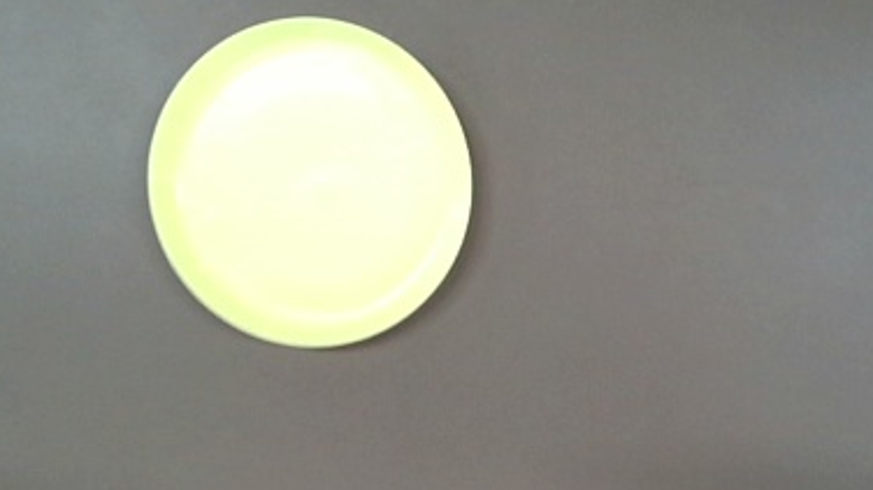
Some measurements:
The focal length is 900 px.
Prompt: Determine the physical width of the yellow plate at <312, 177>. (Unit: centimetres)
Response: 18.5 centimetres.

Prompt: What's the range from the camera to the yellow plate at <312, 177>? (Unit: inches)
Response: 20.7 inches.

